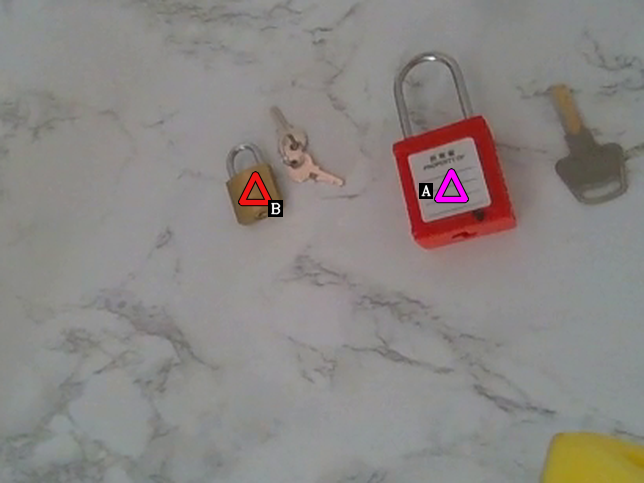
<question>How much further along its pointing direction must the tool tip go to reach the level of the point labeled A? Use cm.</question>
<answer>16.5 cm</answer>
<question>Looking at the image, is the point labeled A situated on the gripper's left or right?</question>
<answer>right</answer>
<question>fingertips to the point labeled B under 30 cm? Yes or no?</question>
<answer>yes</answer>
